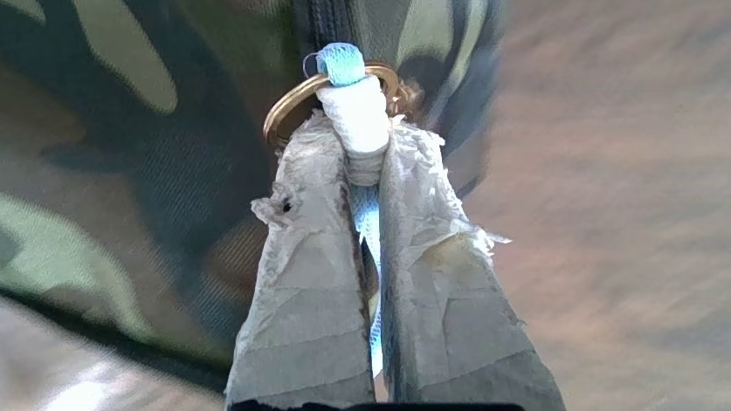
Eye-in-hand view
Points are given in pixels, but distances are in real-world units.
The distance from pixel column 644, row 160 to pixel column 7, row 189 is 11.2 inches.
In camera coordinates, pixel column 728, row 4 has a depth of 9.2 inches.
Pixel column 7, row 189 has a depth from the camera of 8.7 inches.
